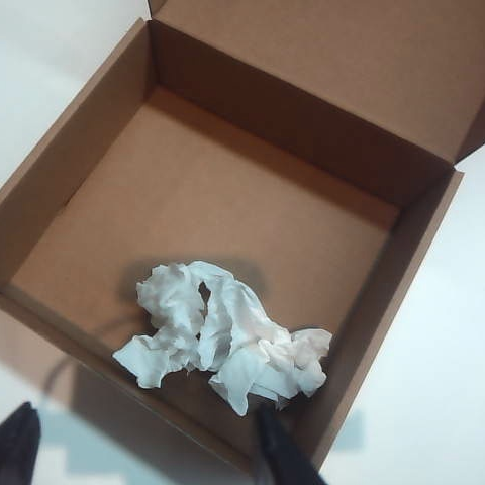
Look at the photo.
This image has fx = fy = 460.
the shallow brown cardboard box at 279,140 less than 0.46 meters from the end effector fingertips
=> yes
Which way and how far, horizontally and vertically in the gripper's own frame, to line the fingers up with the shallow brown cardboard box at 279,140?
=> right: 0.064 meters / down: 0.022 meters
